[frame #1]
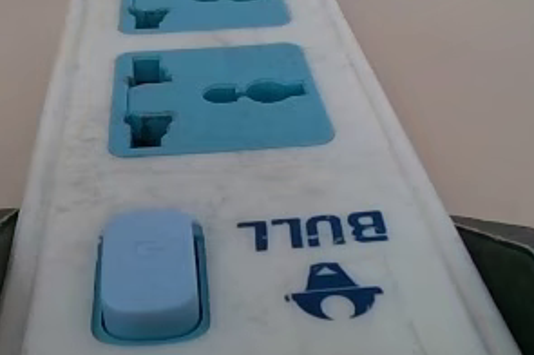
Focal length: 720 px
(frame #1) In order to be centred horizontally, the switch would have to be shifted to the right.
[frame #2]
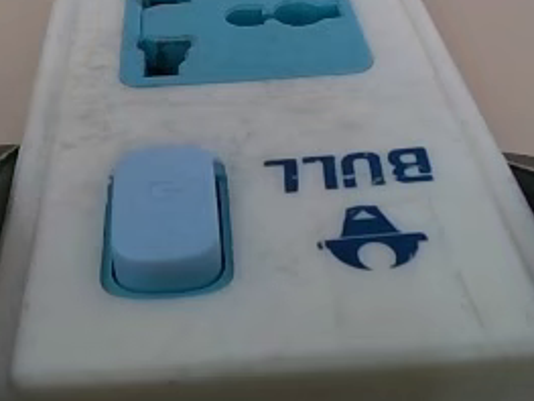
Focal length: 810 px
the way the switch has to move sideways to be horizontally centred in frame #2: right.
